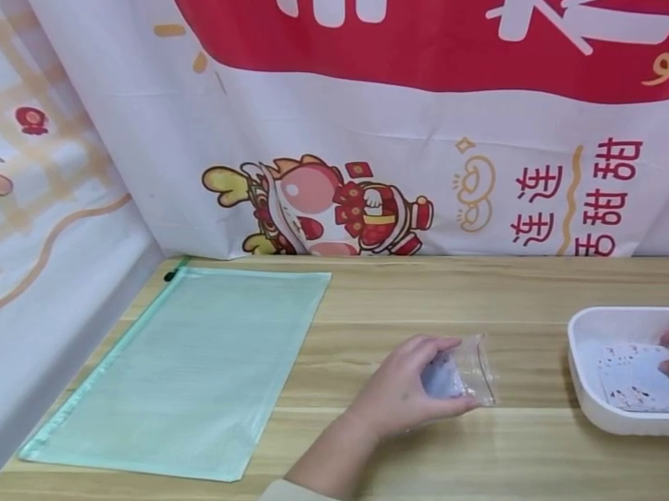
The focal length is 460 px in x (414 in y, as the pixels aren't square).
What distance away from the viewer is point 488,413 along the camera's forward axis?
47.3 cm

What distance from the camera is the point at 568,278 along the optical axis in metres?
0.634

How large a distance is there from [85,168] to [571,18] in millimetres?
647

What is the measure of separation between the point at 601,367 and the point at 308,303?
0.403 metres

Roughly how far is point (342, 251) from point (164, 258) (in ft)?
0.932

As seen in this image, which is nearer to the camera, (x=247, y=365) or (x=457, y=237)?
(x=247, y=365)

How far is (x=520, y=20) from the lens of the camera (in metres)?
0.515

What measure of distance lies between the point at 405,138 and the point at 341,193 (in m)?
0.144

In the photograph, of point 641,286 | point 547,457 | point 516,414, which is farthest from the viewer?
point 641,286

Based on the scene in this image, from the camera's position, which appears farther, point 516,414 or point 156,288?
point 156,288

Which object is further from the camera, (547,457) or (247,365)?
(247,365)

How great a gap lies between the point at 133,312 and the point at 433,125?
1.652 feet

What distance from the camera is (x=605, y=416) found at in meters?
0.411

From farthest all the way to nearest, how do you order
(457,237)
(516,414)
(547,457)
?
(457,237), (516,414), (547,457)

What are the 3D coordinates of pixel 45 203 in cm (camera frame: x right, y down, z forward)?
(-33.5, -5.9, 65.2)

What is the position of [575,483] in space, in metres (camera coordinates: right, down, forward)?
(0.230, 0.253, 0.392)

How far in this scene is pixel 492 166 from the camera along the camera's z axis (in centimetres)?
64.1

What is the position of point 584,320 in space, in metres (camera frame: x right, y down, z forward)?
(0.288, 0.090, 0.481)

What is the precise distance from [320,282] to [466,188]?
0.267 meters

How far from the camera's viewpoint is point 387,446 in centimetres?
46.9

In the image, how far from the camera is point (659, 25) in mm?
482

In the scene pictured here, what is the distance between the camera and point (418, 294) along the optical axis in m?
0.661

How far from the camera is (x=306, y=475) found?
39.3 centimetres
